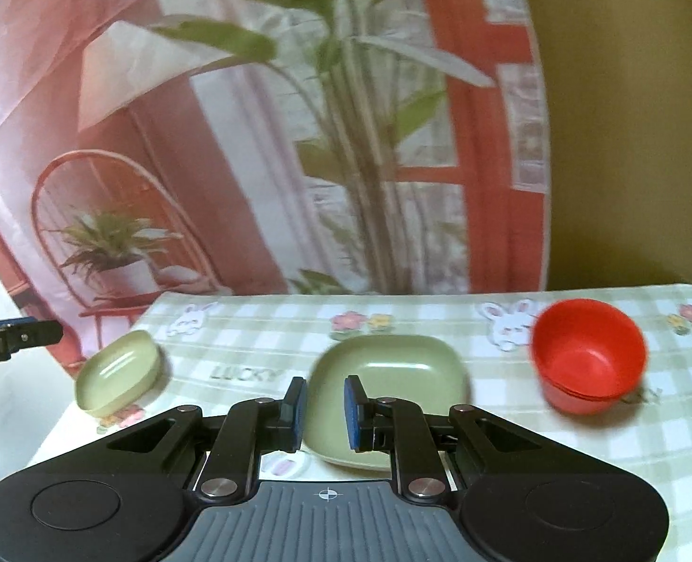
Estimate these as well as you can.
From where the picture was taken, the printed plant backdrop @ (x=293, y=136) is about 40.3 cm away.
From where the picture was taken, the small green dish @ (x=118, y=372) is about 43.7 cm away.
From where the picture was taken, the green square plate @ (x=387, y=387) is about 33.5 cm away.
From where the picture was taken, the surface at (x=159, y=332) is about 51.6 cm away.
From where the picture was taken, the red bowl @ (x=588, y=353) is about 29.1 cm away.
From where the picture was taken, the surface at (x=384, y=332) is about 41.6 cm away.
